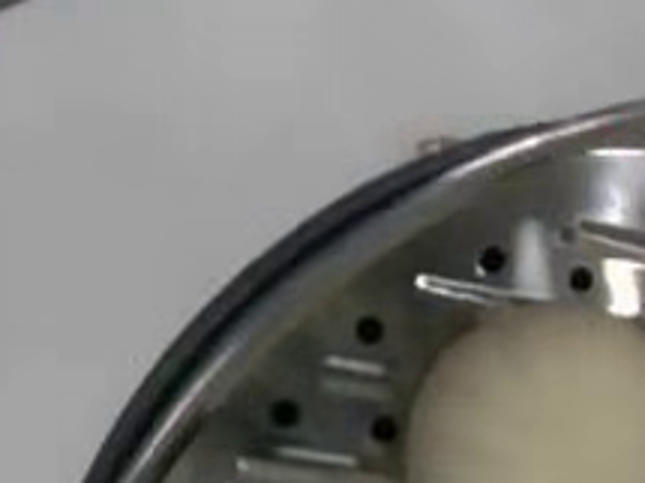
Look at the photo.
(1) How far is the point at 331,163 from me, looking through this camera?
Solution: It's 38.9 centimetres away.
(2) depth from camera for the point at 538,109
Solution: The point at 538,109 sits about 40.2 centimetres away.
(3) Of the point at 166,193 and the point at 376,307, which has the smaller depth?
Solution: The point at 376,307 is closer.
(4) How much distance separates the camera from the point at 601,331?
Solution: It's 23.1 centimetres away.
(5) Let me know the depth of the point at 394,454.
Solution: 24.3 centimetres from the camera.
